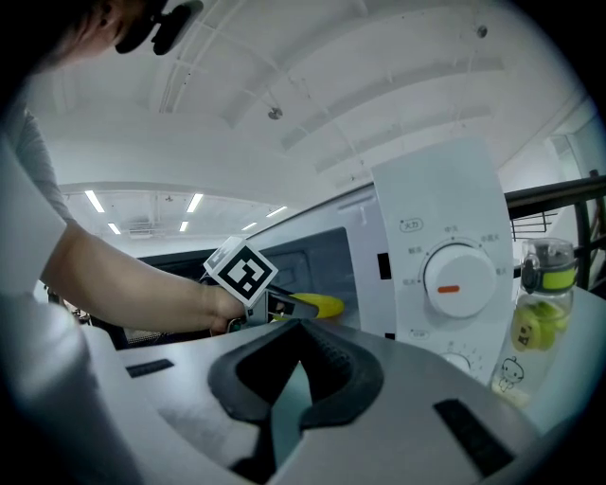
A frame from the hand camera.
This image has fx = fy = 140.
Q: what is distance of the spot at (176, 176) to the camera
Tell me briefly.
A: The camera is 1.432 meters from the spot at (176, 176).
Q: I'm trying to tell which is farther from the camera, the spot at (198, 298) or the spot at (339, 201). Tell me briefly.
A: Probably the spot at (198, 298).
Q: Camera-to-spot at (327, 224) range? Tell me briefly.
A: I'd say 0.149 meters.
